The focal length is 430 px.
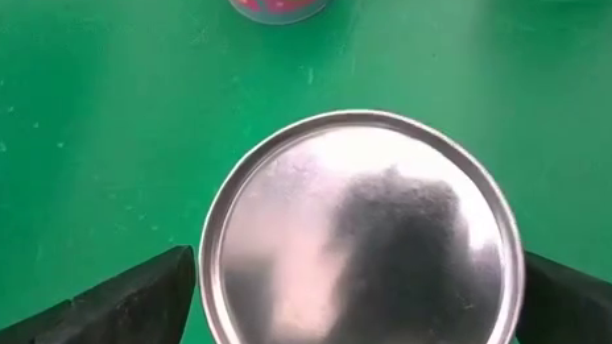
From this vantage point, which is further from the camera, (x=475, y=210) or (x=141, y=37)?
(x=141, y=37)

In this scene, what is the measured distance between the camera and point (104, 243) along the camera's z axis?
0.203 meters

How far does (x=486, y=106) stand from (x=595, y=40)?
52mm

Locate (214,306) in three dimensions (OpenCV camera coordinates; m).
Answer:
(-0.021, 0.031, 0.097)

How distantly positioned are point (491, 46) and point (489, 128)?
36 millimetres

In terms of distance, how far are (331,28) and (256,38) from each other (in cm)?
3.6

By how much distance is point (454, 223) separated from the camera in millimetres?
93

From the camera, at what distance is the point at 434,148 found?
3.81 inches

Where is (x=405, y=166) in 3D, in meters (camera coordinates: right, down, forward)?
(0.023, -0.001, 0.098)

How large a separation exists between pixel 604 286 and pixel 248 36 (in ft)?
0.575

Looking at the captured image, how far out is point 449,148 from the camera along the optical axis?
94 mm

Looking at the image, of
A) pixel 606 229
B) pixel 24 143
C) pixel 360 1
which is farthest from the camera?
pixel 24 143

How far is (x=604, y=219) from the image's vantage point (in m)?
0.167

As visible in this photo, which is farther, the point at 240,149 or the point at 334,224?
the point at 240,149

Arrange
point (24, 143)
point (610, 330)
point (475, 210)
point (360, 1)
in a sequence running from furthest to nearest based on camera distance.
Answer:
point (24, 143), point (360, 1), point (475, 210), point (610, 330)

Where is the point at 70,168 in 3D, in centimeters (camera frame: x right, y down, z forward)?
(-11.7, -0.2, 21.2)

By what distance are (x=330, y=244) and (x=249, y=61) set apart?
131mm

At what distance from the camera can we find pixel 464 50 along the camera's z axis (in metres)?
0.187

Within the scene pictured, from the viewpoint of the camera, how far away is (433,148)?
9.7 cm

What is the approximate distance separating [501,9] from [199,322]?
0.628 feet

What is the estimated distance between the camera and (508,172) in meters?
0.176

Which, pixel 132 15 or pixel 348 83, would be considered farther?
pixel 132 15

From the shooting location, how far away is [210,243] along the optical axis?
3.92 inches
